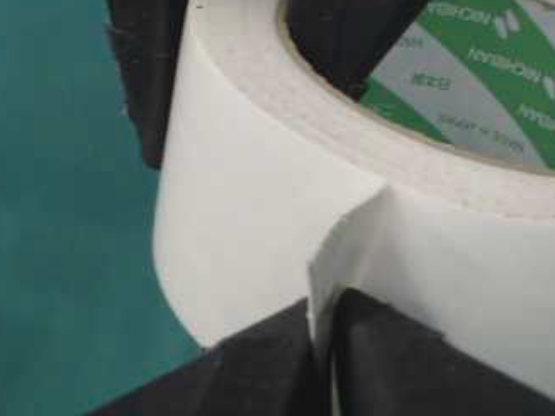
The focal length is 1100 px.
green-printed core visible: Yes
dist the point at (423,247) to the point at (274,211) (cm): 3.0
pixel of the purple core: Not in view
camera range to the point at (87,284) (cm): 38.7
